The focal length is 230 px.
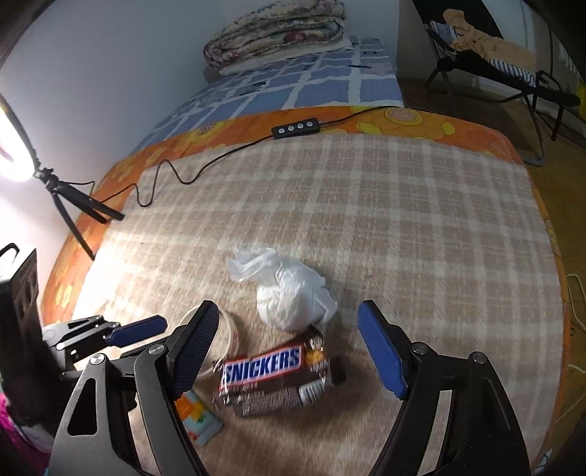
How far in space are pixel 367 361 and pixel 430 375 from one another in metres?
0.09

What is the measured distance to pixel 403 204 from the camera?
0.19m

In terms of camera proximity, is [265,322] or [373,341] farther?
[265,322]

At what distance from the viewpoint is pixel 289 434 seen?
11.5 cm

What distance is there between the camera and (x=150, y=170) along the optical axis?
0.39 m

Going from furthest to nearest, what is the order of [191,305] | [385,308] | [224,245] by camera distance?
1. [224,245]
2. [191,305]
3. [385,308]

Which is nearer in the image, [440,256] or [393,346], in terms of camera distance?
[393,346]

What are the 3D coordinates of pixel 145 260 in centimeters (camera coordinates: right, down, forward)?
(-18.4, 2.3, 24.8)

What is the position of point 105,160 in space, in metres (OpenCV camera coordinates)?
(-0.744, -0.337, 0.642)

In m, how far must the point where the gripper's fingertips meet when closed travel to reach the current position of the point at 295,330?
0.02

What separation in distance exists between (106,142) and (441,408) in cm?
113.1

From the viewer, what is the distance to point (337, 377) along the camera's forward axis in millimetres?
122

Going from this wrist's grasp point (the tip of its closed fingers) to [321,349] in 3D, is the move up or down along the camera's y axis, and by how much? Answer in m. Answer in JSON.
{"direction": "down", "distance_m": 0.032}

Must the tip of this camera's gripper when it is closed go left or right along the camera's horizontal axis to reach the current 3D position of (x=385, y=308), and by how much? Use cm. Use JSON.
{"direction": "right", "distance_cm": 6.9}

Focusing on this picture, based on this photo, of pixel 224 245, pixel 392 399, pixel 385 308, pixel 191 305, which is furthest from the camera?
pixel 224 245

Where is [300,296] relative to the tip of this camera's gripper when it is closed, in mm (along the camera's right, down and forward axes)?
(6, -3, 10)

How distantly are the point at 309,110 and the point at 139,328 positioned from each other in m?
0.40

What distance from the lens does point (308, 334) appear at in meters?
0.14

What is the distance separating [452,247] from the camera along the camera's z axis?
0.503 ft

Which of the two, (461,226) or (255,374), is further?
(461,226)

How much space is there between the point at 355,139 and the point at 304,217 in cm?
13.0

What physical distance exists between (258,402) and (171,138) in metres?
0.63

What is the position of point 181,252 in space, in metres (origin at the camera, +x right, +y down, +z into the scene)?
(-0.120, 0.011, 0.234)

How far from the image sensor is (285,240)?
203 millimetres

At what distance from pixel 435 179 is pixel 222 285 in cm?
23.7

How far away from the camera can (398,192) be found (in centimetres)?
19.7

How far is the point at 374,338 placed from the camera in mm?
91
